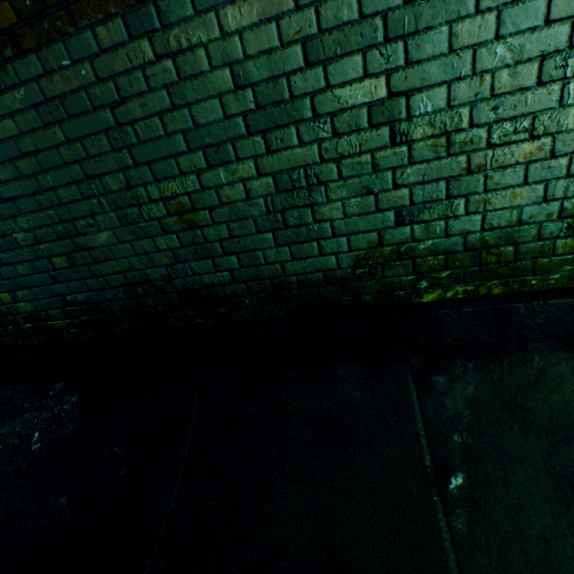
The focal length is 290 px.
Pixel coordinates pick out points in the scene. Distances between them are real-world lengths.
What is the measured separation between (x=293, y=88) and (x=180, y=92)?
516 mm

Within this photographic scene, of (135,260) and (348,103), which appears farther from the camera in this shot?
(135,260)

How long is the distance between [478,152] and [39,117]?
2100 mm

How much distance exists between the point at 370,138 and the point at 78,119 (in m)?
1.42

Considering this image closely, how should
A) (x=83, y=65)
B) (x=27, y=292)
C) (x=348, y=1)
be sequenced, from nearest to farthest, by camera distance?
(x=348, y=1)
(x=83, y=65)
(x=27, y=292)

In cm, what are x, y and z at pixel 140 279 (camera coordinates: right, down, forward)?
(-94, -5, 183)

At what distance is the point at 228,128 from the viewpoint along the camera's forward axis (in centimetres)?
134

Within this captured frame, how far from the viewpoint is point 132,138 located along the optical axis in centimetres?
143

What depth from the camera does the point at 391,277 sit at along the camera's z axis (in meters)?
1.57

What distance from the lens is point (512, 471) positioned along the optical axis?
1196 mm

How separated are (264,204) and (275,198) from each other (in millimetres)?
71

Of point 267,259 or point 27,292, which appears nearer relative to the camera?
point 267,259

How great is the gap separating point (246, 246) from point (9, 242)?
1.58m

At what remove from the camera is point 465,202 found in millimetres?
1336

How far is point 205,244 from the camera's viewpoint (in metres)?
1.64

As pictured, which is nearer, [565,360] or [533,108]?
[533,108]

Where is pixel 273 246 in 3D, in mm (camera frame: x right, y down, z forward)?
(-77, -226, 1586)

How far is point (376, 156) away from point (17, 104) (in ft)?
5.84

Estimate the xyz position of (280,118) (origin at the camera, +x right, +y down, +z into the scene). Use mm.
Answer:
(-30, -756, 1290)

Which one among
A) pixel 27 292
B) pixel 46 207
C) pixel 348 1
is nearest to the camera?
pixel 348 1

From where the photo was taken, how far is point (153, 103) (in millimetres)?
1337

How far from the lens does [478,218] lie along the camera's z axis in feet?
4.46

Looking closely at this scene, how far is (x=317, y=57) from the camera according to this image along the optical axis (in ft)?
3.83
